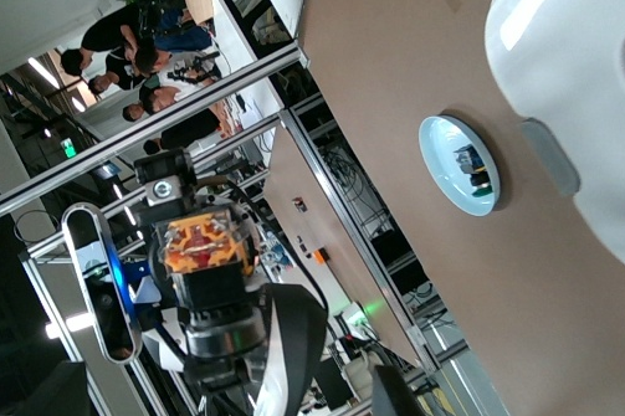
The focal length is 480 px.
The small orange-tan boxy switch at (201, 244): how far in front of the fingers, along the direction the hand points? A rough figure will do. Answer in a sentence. Only counting the approach direction, the small orange-tan boxy switch at (201, 244) is forward of the fingertip plane by 8 centimeters.
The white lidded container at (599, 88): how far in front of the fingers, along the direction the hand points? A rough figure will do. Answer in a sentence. Only counting the approach direction, the white lidded container at (599, 88) is forward of the fingertip plane by 13 centimeters.
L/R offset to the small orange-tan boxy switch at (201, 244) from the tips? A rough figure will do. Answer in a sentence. To be in line with the small orange-tan boxy switch at (201, 244), the fingertips should slide 2 centimeters left.
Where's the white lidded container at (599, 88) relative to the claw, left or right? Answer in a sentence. The lateral correction needed for the white lidded container at (599, 88) is to the right.
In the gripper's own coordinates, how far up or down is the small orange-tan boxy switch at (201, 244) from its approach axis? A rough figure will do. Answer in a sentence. The gripper's vertical error to the small orange-tan boxy switch at (201, 244), expressed in its own frame, is 3 centimeters up.
